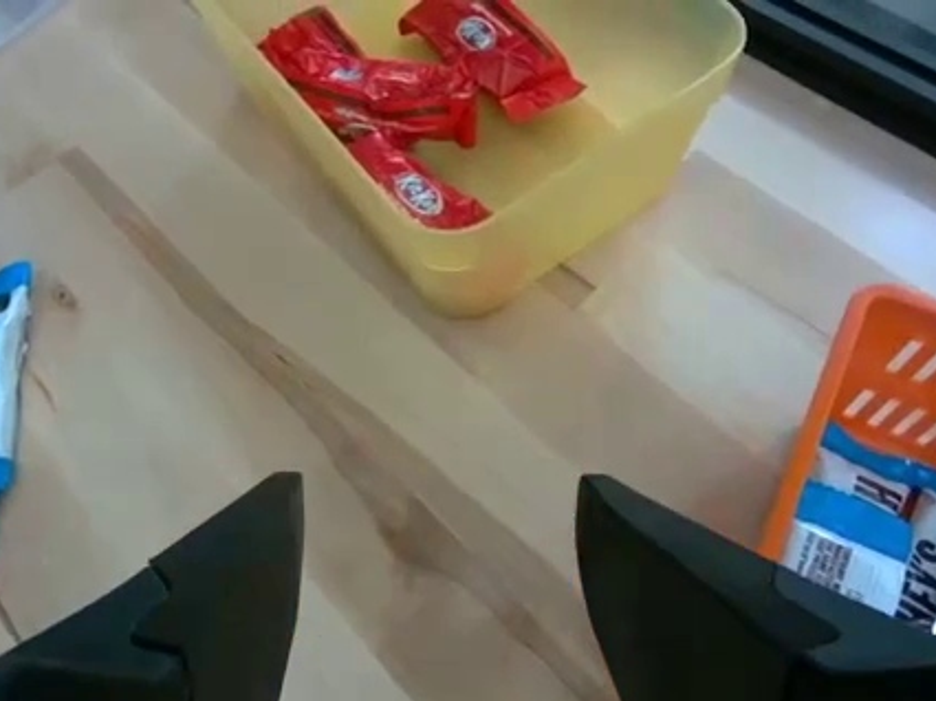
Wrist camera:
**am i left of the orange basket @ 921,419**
yes

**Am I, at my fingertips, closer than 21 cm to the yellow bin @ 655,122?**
yes

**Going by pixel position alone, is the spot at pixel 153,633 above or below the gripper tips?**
below

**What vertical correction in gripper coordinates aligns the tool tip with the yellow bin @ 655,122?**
up 5.6 cm

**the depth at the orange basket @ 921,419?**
20.8 cm

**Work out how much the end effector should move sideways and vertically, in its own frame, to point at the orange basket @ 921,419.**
right 14.5 cm; down 2.5 cm

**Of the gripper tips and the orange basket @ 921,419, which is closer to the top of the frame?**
the orange basket @ 921,419

